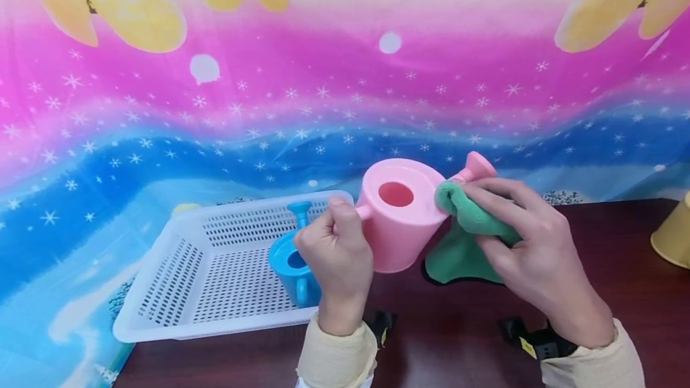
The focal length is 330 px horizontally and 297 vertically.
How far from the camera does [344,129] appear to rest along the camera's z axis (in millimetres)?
549

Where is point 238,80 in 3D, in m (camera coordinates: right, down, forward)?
(-0.152, -0.180, 0.474)

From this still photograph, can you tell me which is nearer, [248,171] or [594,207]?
[248,171]

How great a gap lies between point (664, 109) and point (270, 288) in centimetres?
71.6

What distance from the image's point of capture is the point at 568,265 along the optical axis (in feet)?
0.849

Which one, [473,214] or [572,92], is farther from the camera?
[572,92]

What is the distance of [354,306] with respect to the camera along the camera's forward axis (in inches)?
12.07

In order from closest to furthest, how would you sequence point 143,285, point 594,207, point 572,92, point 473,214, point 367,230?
point 473,214, point 367,230, point 572,92, point 143,285, point 594,207

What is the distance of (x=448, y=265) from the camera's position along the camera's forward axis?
0.356m

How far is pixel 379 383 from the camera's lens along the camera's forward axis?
1.472 feet

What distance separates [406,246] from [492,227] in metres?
0.092

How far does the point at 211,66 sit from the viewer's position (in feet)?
1.468

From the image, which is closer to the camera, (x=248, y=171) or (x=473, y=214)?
(x=473, y=214)

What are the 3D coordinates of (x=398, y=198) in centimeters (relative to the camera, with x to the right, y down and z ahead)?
(5.1, 0.5, 31.0)

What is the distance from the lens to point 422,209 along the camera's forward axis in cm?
30.6

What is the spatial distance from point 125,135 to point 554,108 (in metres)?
0.643

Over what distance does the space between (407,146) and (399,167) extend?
0.743 feet

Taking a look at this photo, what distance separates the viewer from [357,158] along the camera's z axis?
0.590m

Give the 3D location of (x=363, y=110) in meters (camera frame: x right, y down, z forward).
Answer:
(0.030, -0.147, 0.514)

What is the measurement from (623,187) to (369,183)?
565 mm

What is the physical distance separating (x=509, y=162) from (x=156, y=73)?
0.553 meters

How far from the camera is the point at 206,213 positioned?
64.1 cm

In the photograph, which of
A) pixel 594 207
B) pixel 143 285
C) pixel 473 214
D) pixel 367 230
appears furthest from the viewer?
pixel 594 207
